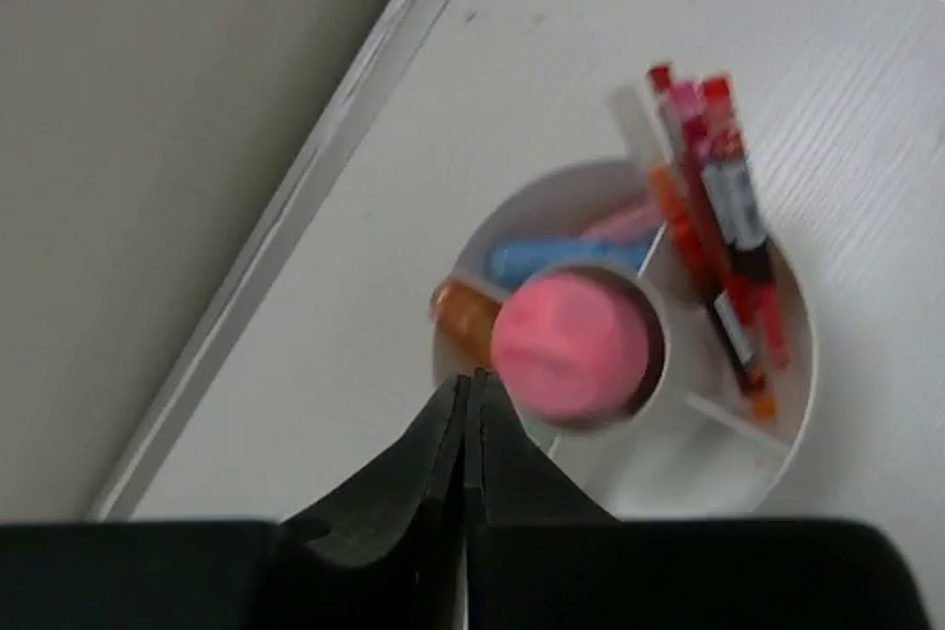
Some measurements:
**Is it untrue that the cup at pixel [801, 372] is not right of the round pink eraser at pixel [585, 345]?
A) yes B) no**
A)

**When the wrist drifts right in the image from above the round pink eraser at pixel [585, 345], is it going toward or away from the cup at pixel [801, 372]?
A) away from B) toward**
B)

